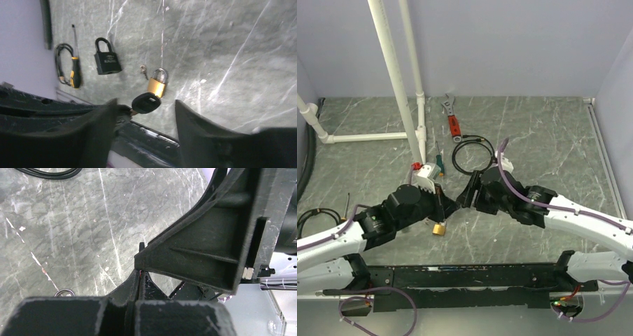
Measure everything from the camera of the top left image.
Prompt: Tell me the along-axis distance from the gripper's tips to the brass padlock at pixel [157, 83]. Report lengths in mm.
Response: About 113 mm

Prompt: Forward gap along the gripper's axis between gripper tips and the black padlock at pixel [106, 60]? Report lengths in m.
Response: About 0.177 m

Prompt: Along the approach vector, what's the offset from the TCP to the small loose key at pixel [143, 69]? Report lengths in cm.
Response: About 15.3 cm

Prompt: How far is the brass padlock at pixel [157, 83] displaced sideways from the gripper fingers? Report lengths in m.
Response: 0.018 m to the right

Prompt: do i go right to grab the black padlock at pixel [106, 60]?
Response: No

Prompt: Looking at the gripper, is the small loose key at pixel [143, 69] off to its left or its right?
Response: Left

